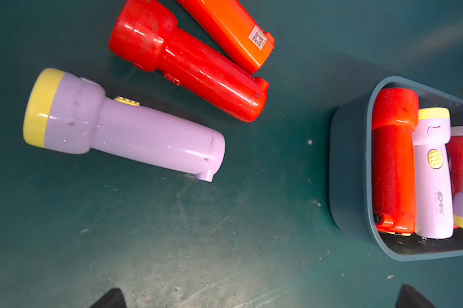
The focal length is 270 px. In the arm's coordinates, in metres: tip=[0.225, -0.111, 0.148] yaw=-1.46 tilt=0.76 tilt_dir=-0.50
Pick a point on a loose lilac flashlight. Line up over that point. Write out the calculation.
Loose lilac flashlight: pixel (129, 128)
Going straight down, the gripper lands at: (177, 221)
Offset right in the image ≈ -0.039 m
Offset up in the image ≈ 0.063 m
Image right, in the arm's axes = (cos(yaw), sin(yaw)) = (cos(-1.46), sin(-1.46)) = (0.111, -0.994)
Image up, in the arm's axes = (-sin(yaw), cos(yaw)) = (0.994, 0.111)
Move = offset right * image right + offset up * image up = -0.039 * (0.111, -0.994) + 0.063 * (0.994, 0.111) = (0.058, 0.046) m
New position = tip + move = (0.225, -0.111) + (0.058, 0.046) = (0.283, -0.065) m
Distance to move = sqrt(0.058^2 + 0.046^2) = 0.074 m
Lined up already (within 0.02 m)? 0.074 >= 0.02, so no
